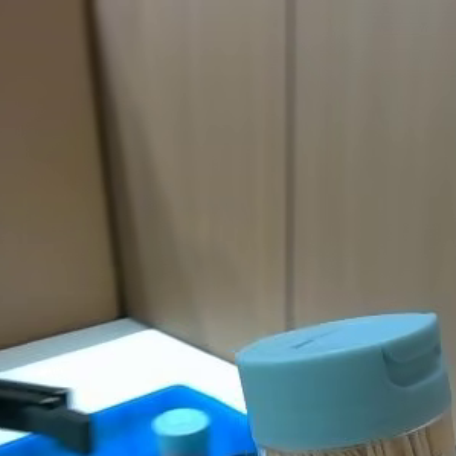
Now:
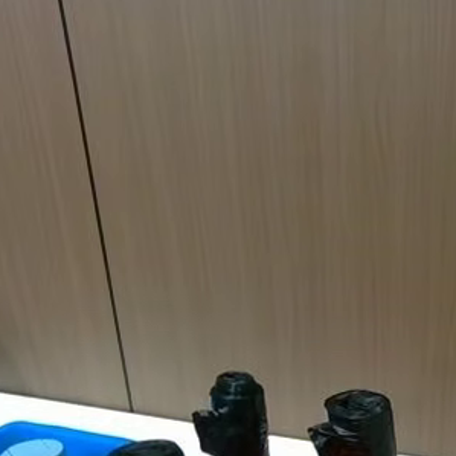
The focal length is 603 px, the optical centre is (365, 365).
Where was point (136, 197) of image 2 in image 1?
[325, 189]
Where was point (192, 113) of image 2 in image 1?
[391, 113]
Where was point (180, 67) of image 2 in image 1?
[387, 66]
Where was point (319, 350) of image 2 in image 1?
out of view
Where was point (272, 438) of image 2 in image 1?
hidden
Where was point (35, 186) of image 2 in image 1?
[242, 166]
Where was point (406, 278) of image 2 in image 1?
out of view
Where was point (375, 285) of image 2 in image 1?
out of view
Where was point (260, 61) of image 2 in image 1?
out of view
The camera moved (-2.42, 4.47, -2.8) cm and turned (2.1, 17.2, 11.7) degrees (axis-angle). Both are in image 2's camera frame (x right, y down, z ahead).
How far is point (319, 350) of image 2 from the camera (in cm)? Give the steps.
In image 1: out of view, so can't triangulate
Estimated depth ≈ 65.1 cm
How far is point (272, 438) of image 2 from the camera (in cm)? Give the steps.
In image 1: hidden, so can't triangulate
Estimated depth ≈ 70.5 cm
